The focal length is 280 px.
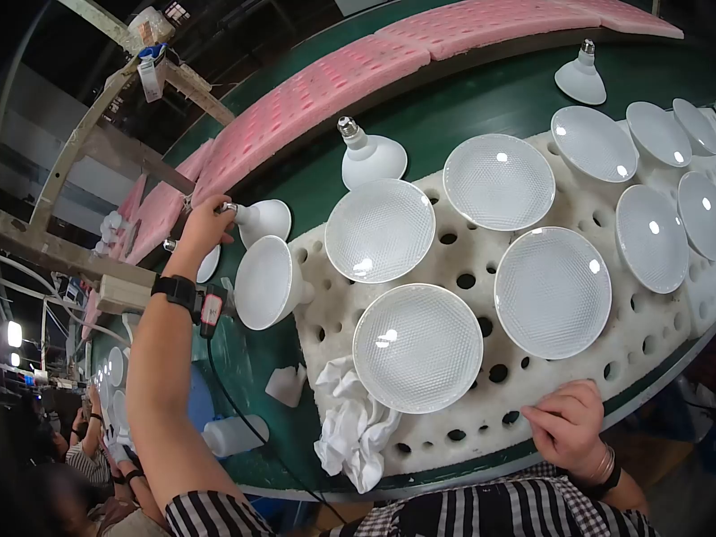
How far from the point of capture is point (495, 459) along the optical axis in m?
0.260

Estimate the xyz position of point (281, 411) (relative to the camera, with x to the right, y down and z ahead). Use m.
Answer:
(-0.132, 0.239, 0.405)

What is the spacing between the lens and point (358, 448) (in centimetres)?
26.8

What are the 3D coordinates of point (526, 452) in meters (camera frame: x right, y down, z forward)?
(0.215, 0.242, 0.245)

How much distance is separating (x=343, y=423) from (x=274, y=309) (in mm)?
147

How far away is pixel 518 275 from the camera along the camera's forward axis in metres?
0.206

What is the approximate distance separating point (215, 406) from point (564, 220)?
2.235 ft

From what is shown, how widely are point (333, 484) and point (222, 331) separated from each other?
1.169 ft

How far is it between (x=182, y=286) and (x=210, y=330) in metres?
0.067

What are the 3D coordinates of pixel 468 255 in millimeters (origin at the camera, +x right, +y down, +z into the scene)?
(134, -16, 317)

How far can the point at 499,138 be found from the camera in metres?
0.242

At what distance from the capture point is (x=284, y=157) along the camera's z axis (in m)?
0.550

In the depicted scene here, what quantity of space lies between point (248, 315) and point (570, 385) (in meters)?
0.391

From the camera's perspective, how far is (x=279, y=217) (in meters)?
0.489

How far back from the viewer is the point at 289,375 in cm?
40.2

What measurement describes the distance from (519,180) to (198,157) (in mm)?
794

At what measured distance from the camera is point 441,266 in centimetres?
32.4

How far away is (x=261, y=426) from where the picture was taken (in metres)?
0.405
